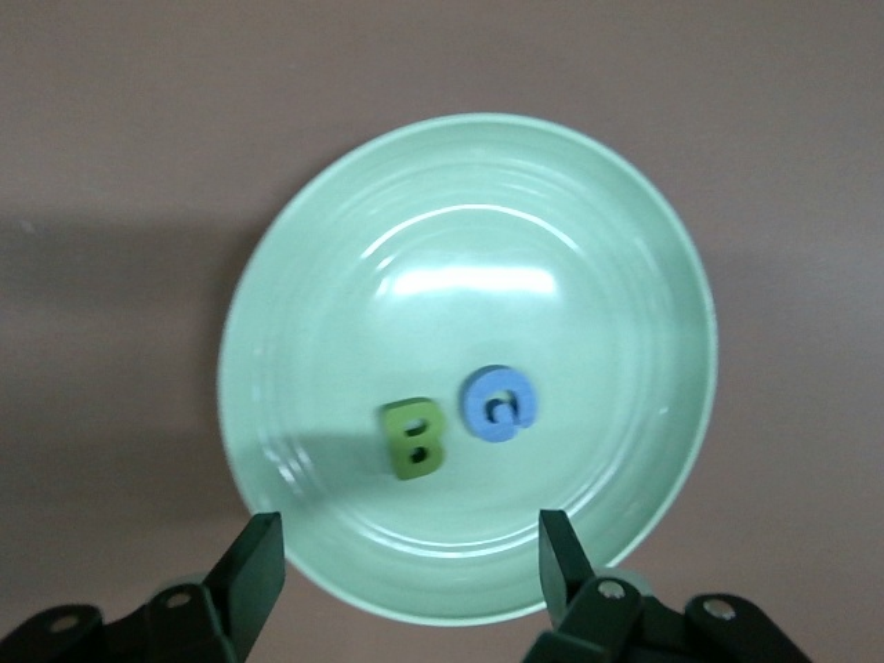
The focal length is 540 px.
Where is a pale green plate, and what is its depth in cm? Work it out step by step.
Location: (608, 276)
Edge pixels: (316, 178), (621, 559)
Size in the image = sqrt((621 - 316)^2 + (559 - 178)^2) = 488 px
Real size ≈ 19.6 cm
Depth = focal length * real size / size in the image = 540 * 19.6 / 488 = 21.7 cm
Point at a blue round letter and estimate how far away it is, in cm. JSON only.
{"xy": [497, 404], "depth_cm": 22.4}
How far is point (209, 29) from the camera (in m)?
0.187
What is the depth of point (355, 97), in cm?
20.2
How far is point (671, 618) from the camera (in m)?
0.106
